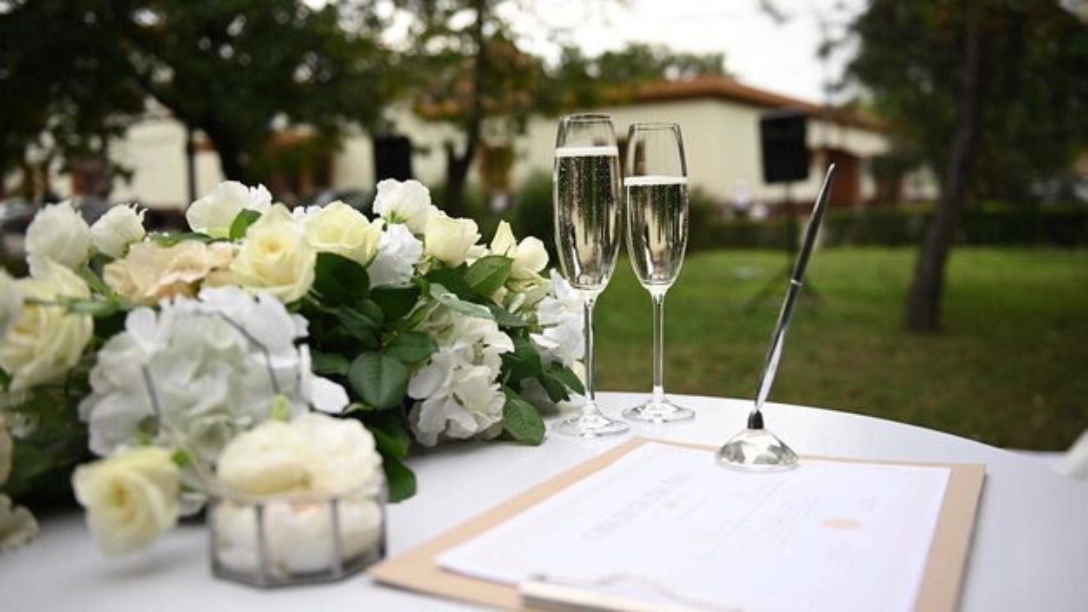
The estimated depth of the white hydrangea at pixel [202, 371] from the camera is 93.0 cm.
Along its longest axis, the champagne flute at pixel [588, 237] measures 22.0 cm.
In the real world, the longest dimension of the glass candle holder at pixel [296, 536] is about 10.2 cm.
